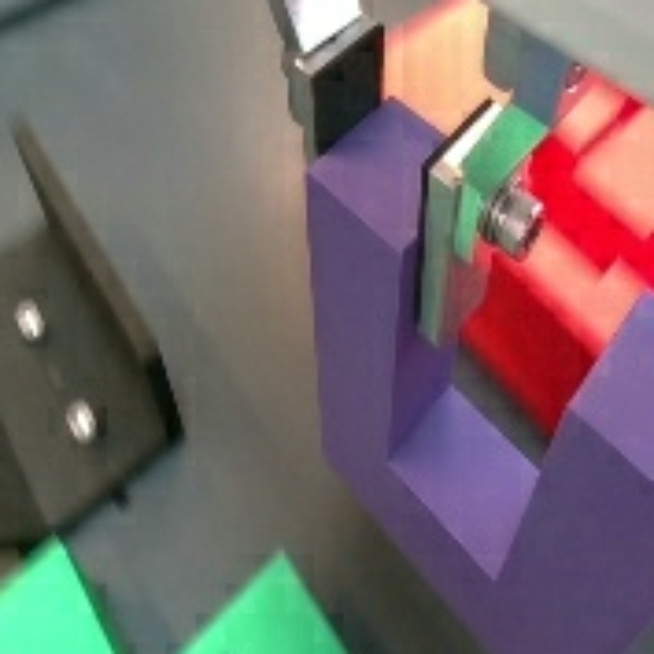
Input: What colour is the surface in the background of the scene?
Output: The background surface is a dull grey.
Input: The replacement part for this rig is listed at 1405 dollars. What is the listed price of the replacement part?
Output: The replacement part is listed at 1405 dollars.
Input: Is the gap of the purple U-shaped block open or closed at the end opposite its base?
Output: The gap is open at that end.
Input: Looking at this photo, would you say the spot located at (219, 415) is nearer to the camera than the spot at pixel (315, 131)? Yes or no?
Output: no
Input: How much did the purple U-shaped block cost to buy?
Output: The photo can't tell us what the purple block cost.
